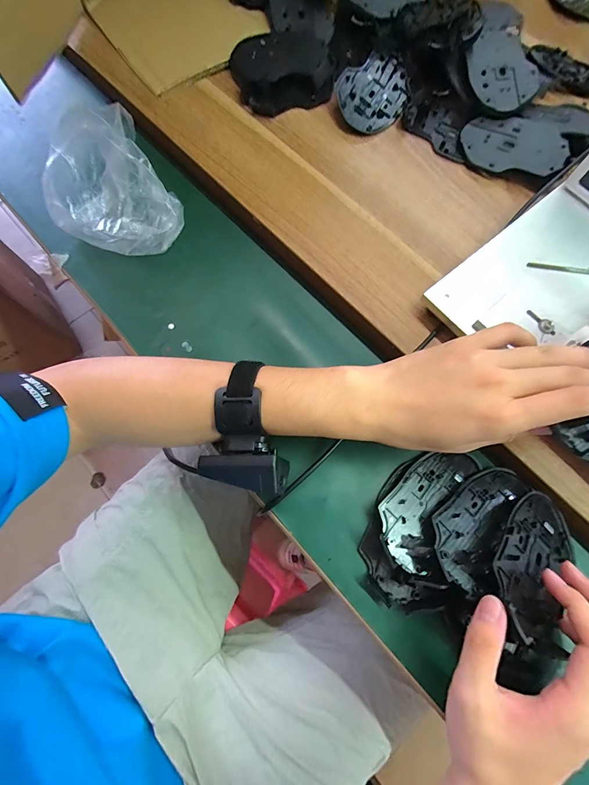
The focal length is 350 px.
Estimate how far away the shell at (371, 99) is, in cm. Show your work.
Edge pixels: (372, 53), (372, 135)
Physical span ≈ 9.8 cm
Span in pixels = 135 - 53 = 82 px
Distance = focal length × physical span / span in pixels = 350 × 9.8 / 82 = 41.8 cm
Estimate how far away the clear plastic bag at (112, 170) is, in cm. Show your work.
Edge pixels: (114, 103), (115, 253)
Physical span ≈ 14.9 cm
Span in pixels = √((115 - 114)² + (253 - 103)²) = 150 px
Distance = focal length × physical span / span in pixels = 350 × 14.9 / 150 = 34.8 cm
